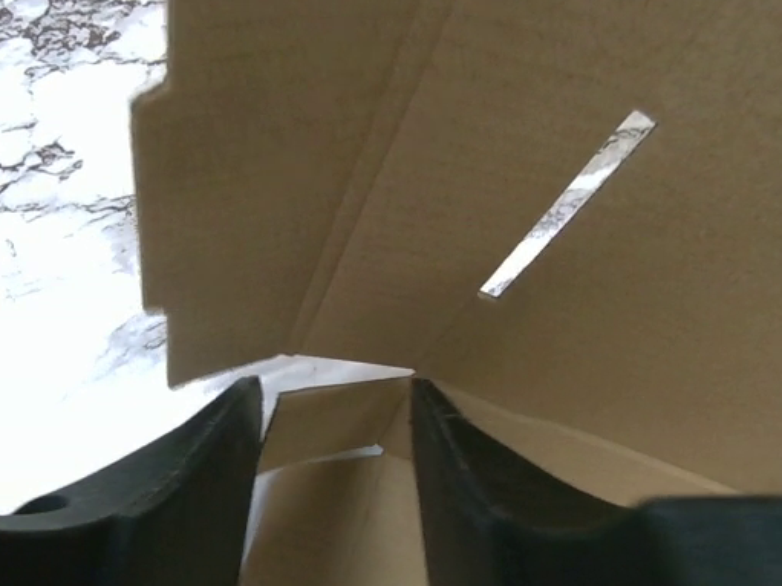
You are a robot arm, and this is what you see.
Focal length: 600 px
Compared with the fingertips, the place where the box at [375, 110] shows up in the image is higher.
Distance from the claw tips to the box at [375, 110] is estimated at 0.084 metres.
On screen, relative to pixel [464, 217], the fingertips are lower.
